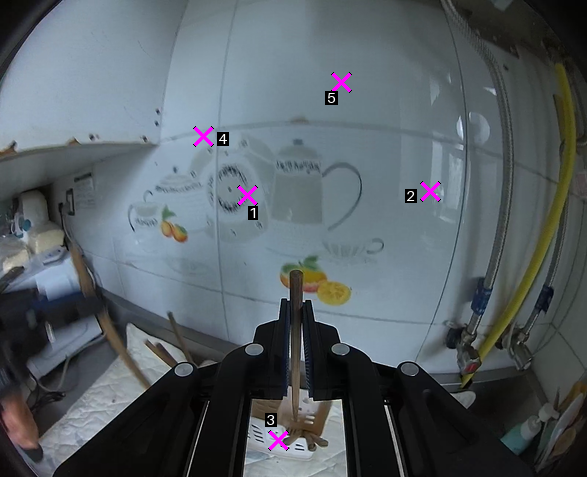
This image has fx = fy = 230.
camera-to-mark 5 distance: 21.4 cm.
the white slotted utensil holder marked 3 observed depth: 23.0 cm.
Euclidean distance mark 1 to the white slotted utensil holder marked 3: 34.6 cm.
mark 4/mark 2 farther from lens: Mark 4.
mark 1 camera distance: 29.0 cm.
